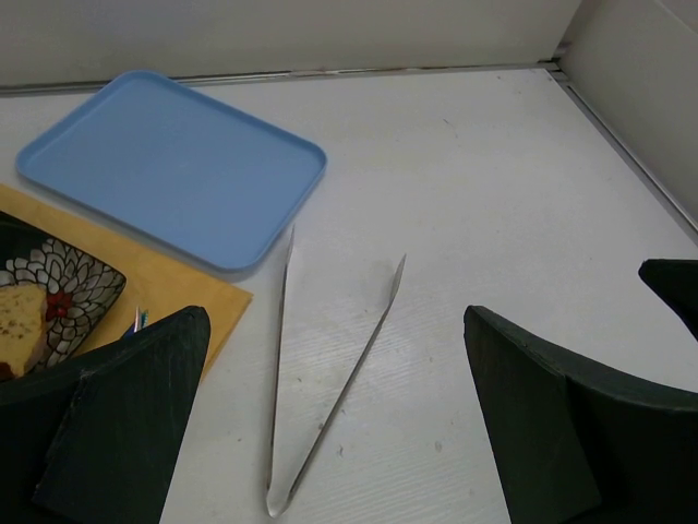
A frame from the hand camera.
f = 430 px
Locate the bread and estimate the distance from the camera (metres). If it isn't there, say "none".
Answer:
<20, 329>, 0.350 meters
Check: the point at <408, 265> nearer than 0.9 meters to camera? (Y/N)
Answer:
Y
